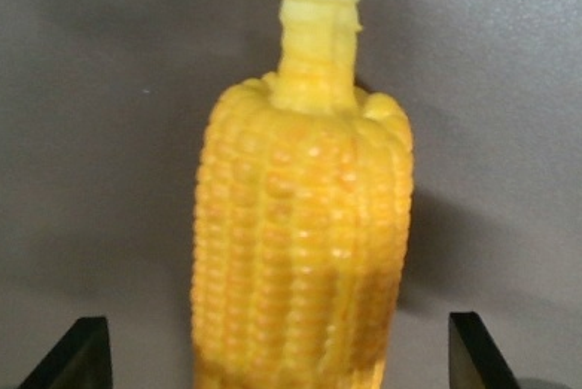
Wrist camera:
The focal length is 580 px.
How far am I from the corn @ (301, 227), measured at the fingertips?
5.6 cm.
